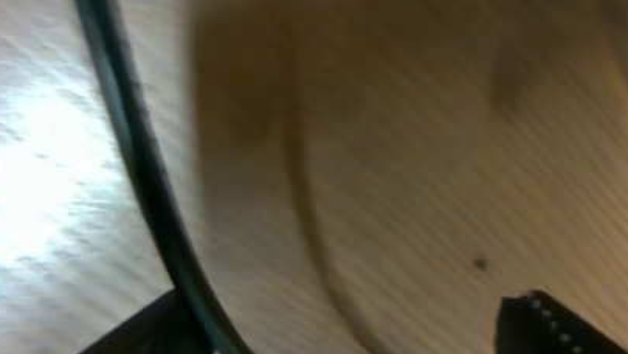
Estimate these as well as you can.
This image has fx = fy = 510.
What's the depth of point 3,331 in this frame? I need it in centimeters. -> Its depth is about 13.5 centimeters.
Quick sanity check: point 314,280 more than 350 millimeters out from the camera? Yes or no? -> No.
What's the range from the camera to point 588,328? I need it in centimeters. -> 7.4 centimeters.
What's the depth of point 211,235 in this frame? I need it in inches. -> 5.3 inches, roughly.
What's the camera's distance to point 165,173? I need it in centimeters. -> About 12.6 centimeters from the camera.
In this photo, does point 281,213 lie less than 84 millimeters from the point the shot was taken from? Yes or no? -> No.
